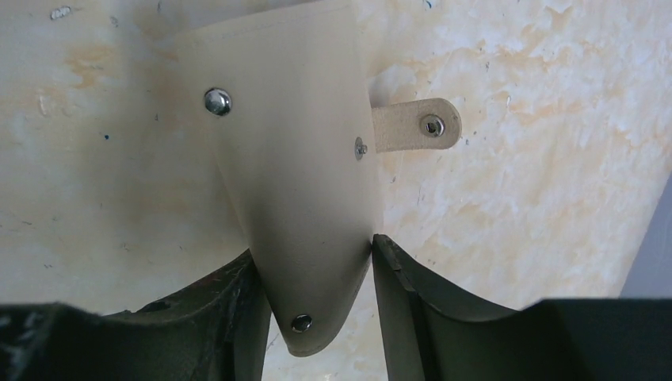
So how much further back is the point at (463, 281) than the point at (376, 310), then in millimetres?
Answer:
around 35 mm
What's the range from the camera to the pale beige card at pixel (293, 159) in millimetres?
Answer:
around 98 mm
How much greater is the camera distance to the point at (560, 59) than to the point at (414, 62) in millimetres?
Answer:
around 56 mm
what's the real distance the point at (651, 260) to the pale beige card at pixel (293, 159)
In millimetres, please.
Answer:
around 510 mm
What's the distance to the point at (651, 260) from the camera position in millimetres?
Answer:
around 409 mm
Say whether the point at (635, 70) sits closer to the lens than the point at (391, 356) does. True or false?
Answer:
false
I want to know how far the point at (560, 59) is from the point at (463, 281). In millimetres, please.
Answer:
around 160 mm
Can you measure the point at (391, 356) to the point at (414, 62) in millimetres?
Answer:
around 130 mm
